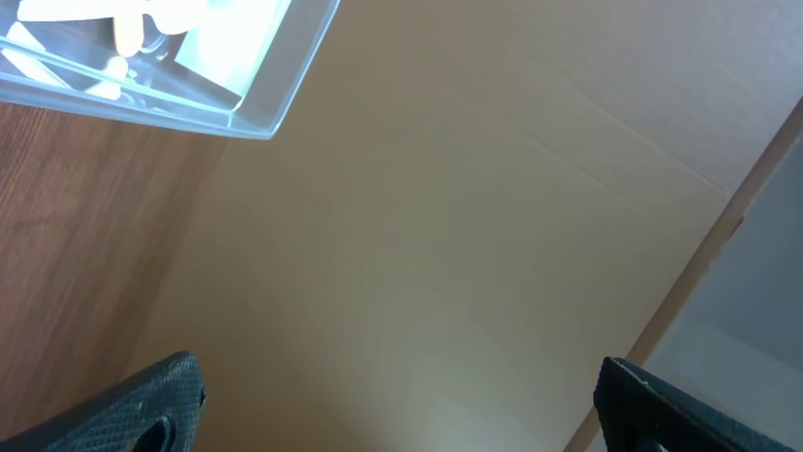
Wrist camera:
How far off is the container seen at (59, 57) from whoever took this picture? 208 mm
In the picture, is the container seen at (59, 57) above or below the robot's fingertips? above
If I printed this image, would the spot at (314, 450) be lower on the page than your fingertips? yes
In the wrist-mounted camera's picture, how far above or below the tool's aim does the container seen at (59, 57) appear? 63 mm up
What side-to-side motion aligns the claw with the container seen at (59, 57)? 175 mm left
